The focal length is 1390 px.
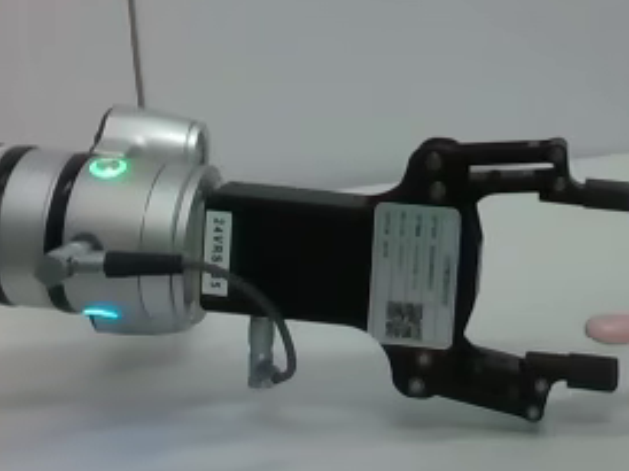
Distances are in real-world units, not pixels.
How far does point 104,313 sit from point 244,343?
0.12 metres

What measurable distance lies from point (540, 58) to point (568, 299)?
33.4 centimetres

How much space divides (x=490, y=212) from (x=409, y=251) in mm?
348

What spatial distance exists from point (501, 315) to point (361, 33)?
0.33 metres

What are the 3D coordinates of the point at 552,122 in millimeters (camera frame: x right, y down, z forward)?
(164, -78, 949)

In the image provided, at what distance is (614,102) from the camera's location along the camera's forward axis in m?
0.96

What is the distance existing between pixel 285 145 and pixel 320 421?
406mm

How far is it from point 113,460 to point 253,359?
0.218 ft

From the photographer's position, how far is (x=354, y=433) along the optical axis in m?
0.50

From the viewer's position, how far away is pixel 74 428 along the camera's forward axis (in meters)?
0.53

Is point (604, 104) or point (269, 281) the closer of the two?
point (269, 281)

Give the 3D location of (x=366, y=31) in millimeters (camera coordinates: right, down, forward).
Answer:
(33, -133, 899)

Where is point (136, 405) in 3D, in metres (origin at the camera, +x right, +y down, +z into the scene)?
(-0.067, 0.065, 0.549)

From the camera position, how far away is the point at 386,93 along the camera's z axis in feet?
2.99

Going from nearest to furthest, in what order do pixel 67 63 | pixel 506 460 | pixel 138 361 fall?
pixel 506 460, pixel 138 361, pixel 67 63

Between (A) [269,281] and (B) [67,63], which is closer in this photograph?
(A) [269,281]

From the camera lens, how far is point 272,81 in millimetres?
891

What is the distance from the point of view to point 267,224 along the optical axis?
49.1cm

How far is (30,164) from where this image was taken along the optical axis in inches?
19.80

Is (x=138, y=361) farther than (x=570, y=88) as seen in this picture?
No

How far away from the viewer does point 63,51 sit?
0.86 metres

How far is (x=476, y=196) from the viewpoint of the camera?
474 millimetres

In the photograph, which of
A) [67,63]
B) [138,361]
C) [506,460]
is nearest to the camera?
[506,460]
